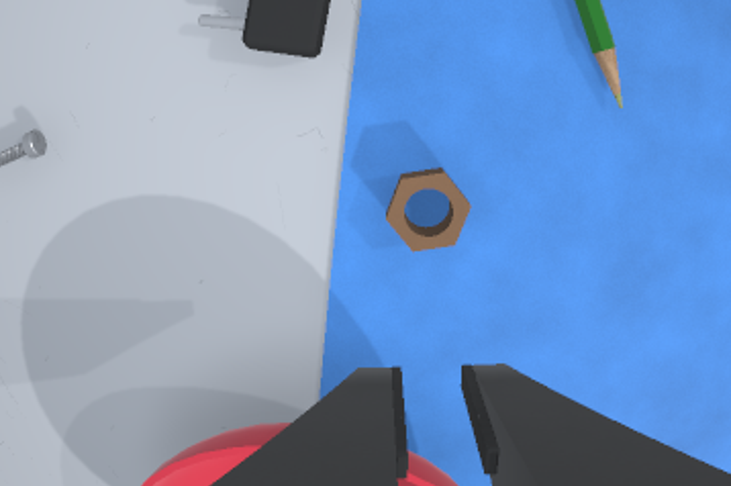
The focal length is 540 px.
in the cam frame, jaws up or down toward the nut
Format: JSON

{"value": "up"}

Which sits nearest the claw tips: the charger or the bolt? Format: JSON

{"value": "charger"}

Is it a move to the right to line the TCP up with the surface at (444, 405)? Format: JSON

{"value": true}

